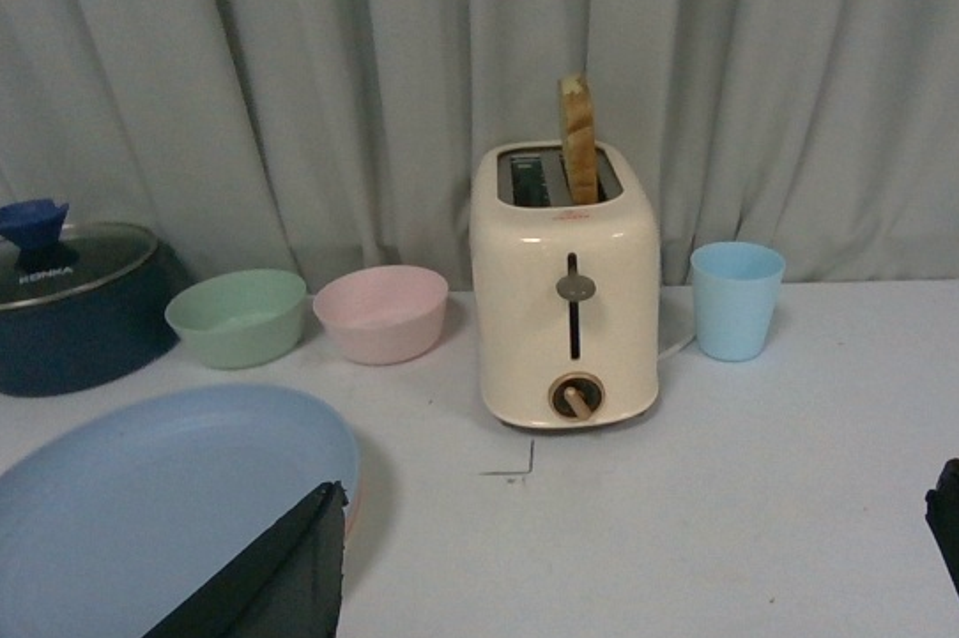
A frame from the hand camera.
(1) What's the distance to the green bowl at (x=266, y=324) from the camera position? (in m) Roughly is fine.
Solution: Approx. 0.61 metres.
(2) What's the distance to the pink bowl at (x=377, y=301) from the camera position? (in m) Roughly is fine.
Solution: Approx. 0.69 metres.
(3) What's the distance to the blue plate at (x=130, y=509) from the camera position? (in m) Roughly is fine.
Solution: Approx. 0.47 metres.
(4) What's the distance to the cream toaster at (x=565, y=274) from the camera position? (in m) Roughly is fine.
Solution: Approx. 0.45 metres.
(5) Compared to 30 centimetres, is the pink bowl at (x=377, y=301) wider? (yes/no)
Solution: No.
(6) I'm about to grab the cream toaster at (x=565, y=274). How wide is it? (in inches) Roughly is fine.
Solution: Approx. 5 inches.
